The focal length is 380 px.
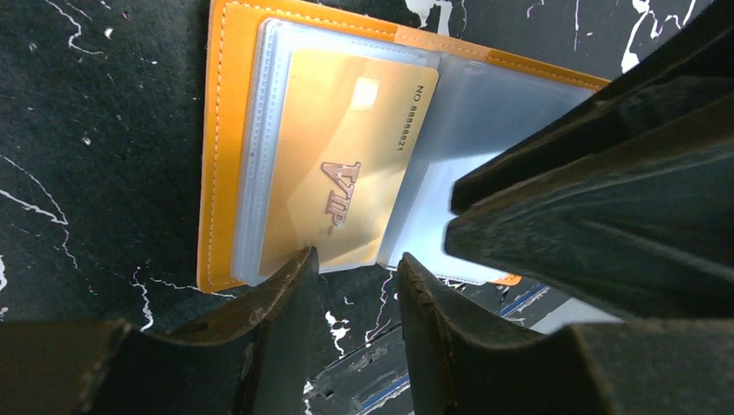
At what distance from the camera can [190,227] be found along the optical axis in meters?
0.129

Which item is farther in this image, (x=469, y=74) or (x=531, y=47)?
(x=531, y=47)

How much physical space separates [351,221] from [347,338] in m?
0.092

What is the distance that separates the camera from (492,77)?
0.136 m

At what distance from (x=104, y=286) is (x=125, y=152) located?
0.049 m

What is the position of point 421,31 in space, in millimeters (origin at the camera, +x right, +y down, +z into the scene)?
(21, -62, 129)

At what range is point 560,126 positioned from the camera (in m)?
0.106

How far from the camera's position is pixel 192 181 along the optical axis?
4.78 inches

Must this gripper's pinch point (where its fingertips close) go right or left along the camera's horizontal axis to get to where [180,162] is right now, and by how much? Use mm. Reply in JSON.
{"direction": "left", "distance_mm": 54}

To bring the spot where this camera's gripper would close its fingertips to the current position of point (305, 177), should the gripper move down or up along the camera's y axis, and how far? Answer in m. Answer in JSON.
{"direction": "up", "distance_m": 0.029}

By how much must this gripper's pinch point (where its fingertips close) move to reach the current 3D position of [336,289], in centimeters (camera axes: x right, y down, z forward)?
(-0.9, 2.1, 3.5)

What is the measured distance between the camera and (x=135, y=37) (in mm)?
95

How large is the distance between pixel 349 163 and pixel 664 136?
0.286 ft

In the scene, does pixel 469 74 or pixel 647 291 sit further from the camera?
pixel 469 74

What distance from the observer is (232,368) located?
5.3cm

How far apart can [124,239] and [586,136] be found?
0.142 metres

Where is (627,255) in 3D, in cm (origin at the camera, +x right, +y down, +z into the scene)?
(6.6, 1.1, 9.2)

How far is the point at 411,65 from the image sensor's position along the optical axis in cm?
12.4

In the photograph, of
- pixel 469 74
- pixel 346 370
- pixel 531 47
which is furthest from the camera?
pixel 346 370

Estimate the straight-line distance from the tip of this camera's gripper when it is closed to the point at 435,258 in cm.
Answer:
4.8

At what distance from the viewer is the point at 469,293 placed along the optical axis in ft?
0.842

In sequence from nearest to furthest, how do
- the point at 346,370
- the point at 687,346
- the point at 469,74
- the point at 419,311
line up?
the point at 687,346
the point at 419,311
the point at 469,74
the point at 346,370

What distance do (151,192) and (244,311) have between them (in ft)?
0.193

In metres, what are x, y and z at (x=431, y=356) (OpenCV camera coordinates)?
(0.014, 0.029, 0.075)

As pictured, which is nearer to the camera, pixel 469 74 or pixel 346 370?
pixel 469 74

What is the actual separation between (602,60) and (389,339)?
0.660 feet

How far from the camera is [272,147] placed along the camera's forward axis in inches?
4.56
